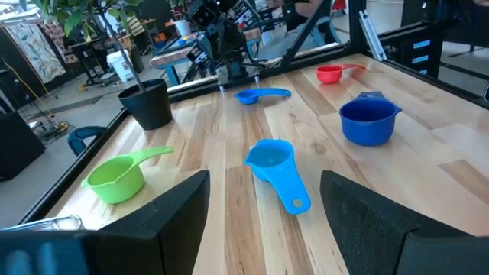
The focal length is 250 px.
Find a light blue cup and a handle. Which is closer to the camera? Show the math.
Light blue cup: at (277, 174), depth: about 31.1 cm
Handle: at (141, 155), depth: about 41.1 cm
Compare the depths: 31.1 < 41.1
Closer to the camera: light blue cup
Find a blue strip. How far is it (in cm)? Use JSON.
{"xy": [422, 44], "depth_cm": 70.4}
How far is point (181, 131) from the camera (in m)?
0.571
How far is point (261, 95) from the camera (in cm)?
59.1
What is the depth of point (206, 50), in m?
0.538
